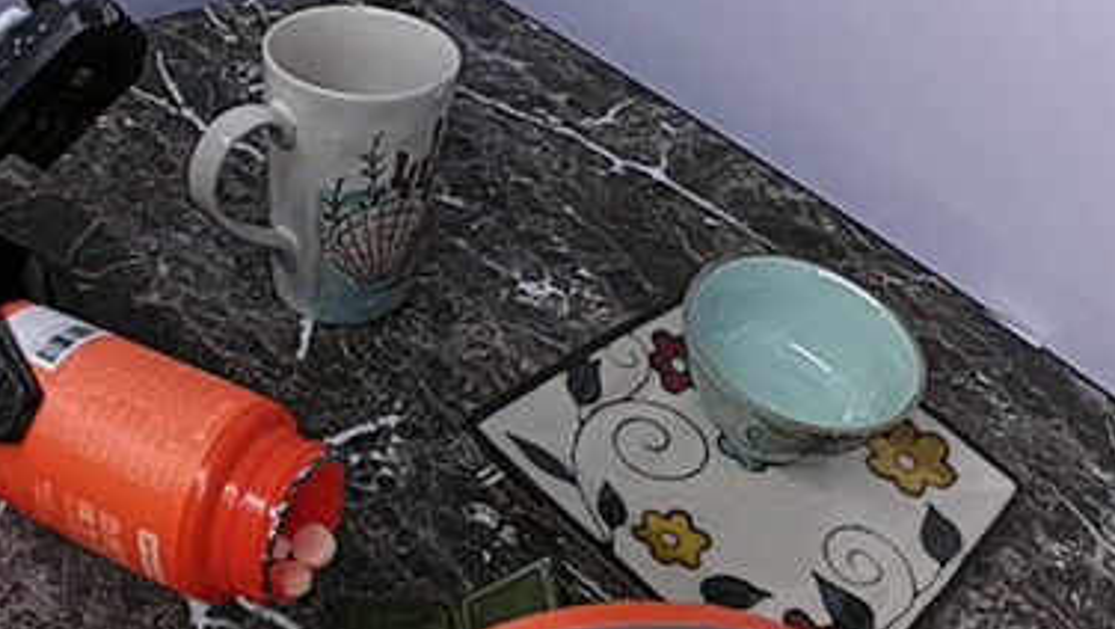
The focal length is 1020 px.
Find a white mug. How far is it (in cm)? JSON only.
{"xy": [333, 206], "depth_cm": 44.8}
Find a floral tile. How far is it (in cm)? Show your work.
Position in the image: (840, 547)
Endpoints: (521, 392), (957, 573)
Size in the image = √((957 - 521)² + (573 - 392)²) = 472 px
Actual size ≈ 22.3 cm
Depth = focal length × actual size / size in the image = 1020 × 22.3 / 472 = 48.2 cm
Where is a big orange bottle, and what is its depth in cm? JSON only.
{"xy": [155, 464], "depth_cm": 20.9}
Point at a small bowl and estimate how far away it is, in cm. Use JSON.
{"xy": [802, 360], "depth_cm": 50.1}
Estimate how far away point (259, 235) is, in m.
0.447
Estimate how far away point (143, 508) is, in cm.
20.7
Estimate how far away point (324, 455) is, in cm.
23.0
